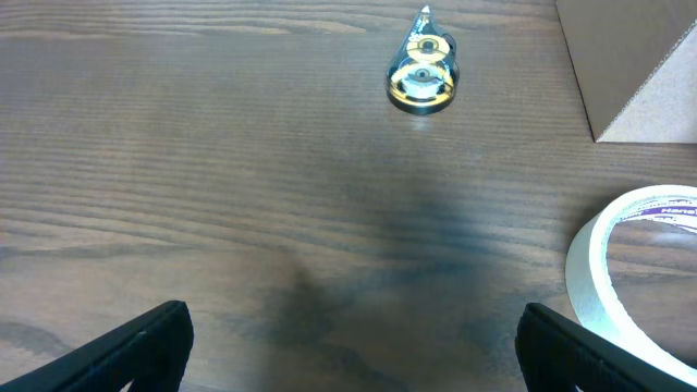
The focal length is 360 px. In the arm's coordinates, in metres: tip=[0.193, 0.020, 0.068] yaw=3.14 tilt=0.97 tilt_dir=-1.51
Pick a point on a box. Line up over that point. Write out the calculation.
Box: at (630, 36)
Spot straight below the gripper: (364, 352)
Offset right in the image ≈ 0.135 m
Offset up in the image ≈ 0.136 m
Image right, in the arm's axes = (cos(yaw), sin(yaw)) = (cos(3.14), sin(3.14)) = (-1.000, 0.002)
Image up, in the arm's axes = (-sin(yaw), cos(yaw)) = (-0.002, -1.000)
Move = offset right × image right + offset up × image up = 0.135 × (-1.000, 0.002) + 0.136 × (-0.002, -1.000) = (-0.135, -0.136) m
New position = tip + move = (0.193, 0.020) + (-0.135, -0.136) = (0.058, -0.116) m
Distance to move = √((-0.135)² + (-0.136)²) = 0.192 m
Lined up before moving (within 0.02 m)? 0.192 ≥ 0.02, so no
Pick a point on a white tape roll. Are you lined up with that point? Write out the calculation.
White tape roll: at (661, 203)
Spot straight below the gripper: (364, 352)
Offset right in the image ≈ 0.144 m
Offset up in the image ≈ 0.062 m
Image right, in the arm's axes = (cos(yaw), sin(yaw)) = (cos(3.14), sin(3.14)) = (-1.000, 0.002)
Image up, in the arm's axes = (-sin(yaw), cos(yaw)) = (-0.002, -1.000)
Move = offset right × image right + offset up × image up = 0.144 × (-1.000, 0.002) + 0.062 × (-0.002, -1.000) = (-0.144, -0.062) m
New position = tip + move = (0.193, 0.020) + (-0.144, -0.062) = (0.049, -0.042) m
Distance to move = √((-0.144)² + (-0.062)²) = 0.157 m
Lined up (within 0.02 m)? 0.157 ≥ 0.02, so no
